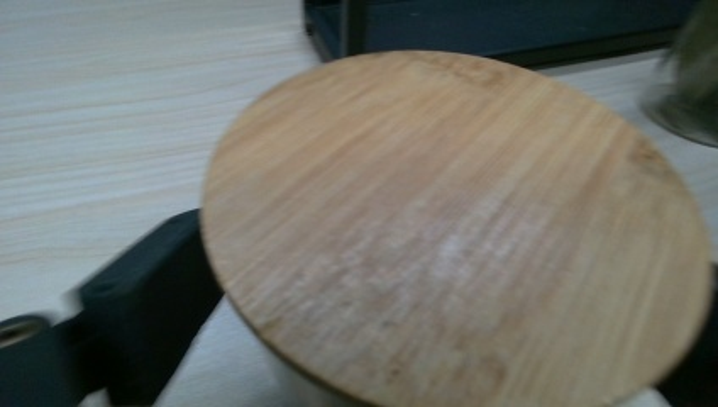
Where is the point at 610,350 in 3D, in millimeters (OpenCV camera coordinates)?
(24, 14, 35)

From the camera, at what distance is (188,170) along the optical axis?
17.7 cm

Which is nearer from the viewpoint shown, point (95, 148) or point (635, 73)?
point (95, 148)

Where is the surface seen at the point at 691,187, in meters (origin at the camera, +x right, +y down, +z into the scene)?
(0.162, -0.008, 0.178)

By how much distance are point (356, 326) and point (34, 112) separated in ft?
0.84

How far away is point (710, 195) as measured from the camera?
175 millimetres

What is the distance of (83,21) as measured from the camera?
0.28 m

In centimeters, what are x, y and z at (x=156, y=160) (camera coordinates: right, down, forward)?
(-10.0, -2.2, 18.1)

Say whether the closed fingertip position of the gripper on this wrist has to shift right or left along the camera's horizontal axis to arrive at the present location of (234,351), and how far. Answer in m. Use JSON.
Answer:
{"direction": "left", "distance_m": 0.051}

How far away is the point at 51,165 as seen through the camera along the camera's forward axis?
0.582ft

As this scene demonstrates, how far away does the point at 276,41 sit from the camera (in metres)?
0.26

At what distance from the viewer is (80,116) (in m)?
0.20

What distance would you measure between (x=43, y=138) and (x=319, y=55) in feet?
0.54

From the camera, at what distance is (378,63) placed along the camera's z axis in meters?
0.07

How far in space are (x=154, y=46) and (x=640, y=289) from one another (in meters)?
0.30

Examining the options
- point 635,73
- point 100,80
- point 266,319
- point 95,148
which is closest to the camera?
point 266,319

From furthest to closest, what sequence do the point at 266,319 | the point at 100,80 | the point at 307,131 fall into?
the point at 100,80
the point at 307,131
the point at 266,319

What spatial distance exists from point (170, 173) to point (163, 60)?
114mm

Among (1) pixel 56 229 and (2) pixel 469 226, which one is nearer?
(2) pixel 469 226

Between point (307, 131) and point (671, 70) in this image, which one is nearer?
point (307, 131)

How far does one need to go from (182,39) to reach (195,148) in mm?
126

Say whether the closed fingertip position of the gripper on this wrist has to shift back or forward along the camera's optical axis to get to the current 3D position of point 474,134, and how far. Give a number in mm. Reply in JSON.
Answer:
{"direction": "back", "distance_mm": 55}

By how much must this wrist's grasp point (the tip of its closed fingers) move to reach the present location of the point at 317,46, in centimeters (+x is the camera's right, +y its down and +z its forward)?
(-3.8, -11.3, 13.3)

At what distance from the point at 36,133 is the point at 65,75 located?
0.193ft

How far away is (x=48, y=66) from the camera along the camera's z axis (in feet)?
0.77

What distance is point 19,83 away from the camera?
22.2cm

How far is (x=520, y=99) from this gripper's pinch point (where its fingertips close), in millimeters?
58
